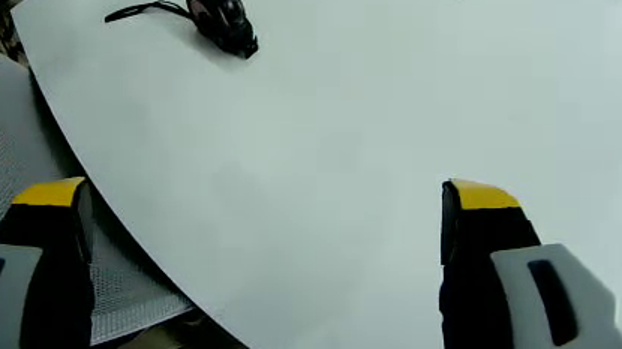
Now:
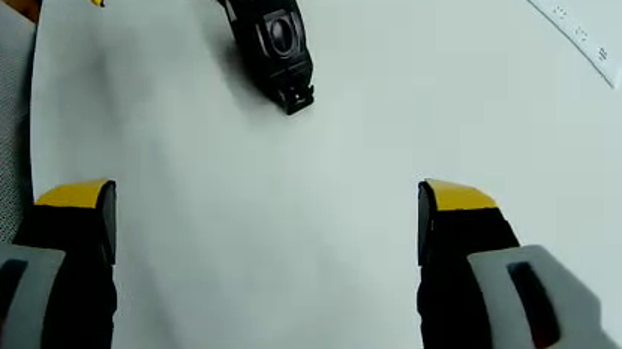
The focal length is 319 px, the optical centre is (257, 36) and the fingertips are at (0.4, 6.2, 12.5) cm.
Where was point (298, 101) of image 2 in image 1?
[249, 48]
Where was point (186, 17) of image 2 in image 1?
[155, 28]
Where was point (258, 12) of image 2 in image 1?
[217, 0]
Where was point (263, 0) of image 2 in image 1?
out of view
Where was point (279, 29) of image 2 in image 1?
[231, 5]
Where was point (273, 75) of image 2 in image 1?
[232, 35]
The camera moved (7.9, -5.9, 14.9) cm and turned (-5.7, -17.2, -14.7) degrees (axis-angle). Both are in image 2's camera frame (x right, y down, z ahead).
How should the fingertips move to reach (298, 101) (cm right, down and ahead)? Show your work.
Match in image 1: (249, 48)
Lens distortion: small
Corrected for the turn = (249, 48) rotated by (5.7, 17.2, 14.7) degrees = (347, 26)
Disparity in y = 26 - 101 = -75 px
Pixels from centre = 26 - 36 = -10 px
Depth = (focal length * move down - pixels from centre * move ahead) / disparity = (319 * (-5.9) - (-10) * 14.9) / (-75) = (-1882.1 - (-149)) / (-75) = -1733.1 / (-75) = 23.1 cm
Right of the camera = (x - centre x) * depth / focal length = (298 - 257) * 23.1 / 319 = 3.0 cm
Down from the camera = (y - centre y) * depth / focal length = (101 - 36) * 23.1 / 319 = 4.7 cm
From the fingertips = (right, down, depth) - fingertips = (3.0, 4.7, 23.1) - (0.4, 6.2, 12.5) = (2.6, -1.5, 10.6) cm
Would closing now pinch that exact spot? no
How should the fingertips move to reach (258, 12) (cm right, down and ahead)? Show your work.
Match in image 1: (217, 0)
Lens distortion: small
Corrected for the turn = (217, 0) rotated by (5.7, 17.2, 14.7) degrees = (328, -30)
Disparity in x = 328 - 258 = 70 px
Pixels from centre = 328 - 257 = 71 px
Depth = (focal length * move right - pixels from centre * move ahead) / disparity = (319 * 7.9 - 71 * 14.9) / 70 = (2520.1 - 1057.9) / 70 = 1462.2 / 70 = 20.9 cm
Right of the camera = (x - centre x) * depth / focal length = (258 - 257) * 20.9 / 319 = 0.1 cm
Down from the camera = (y - centre y) * depth / focal length = (12 - 36) * 20.9 / 319 = -1.6 cm
From the fingertips = (right, down, depth) - fingertips = (0.1, -1.6, 20.9) - (0.4, 6.2, 12.5) = (-0.3, -7.8, 8.4) cm
Would closing now pinch that exact spot? no
